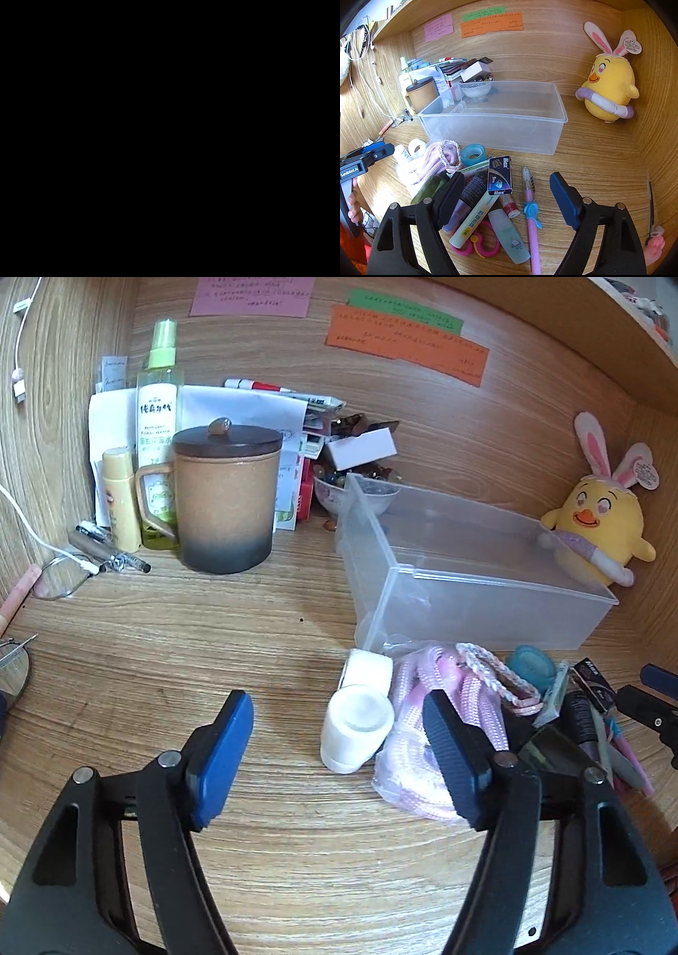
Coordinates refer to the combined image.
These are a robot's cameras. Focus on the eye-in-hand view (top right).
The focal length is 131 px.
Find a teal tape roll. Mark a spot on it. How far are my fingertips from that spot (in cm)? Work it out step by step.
Where the fingertips would meet: at (507, 176), depth ≈ 12.9 cm
Teal tape roll: at (473, 153), depth ≈ 19.8 cm
Ahead = object depth − fingertip depth = 19.8 − 12.9 = 6.9 cm
Right of the fingertips ≈ -5.1 cm
Down from the fingertips ≈ -1.7 cm
Total distance = √(ahead² + right² + down²) = √(6.9² + (-5.1)² + (-1.7)²) = 8.7 cm
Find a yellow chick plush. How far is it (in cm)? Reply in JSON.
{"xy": [608, 84], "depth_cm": 19.2}
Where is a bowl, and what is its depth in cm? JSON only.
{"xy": [475, 89], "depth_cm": 32.4}
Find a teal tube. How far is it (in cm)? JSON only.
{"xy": [509, 234], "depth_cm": 11.4}
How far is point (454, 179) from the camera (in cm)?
9.2
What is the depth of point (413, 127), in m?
0.322
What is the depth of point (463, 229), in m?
0.112
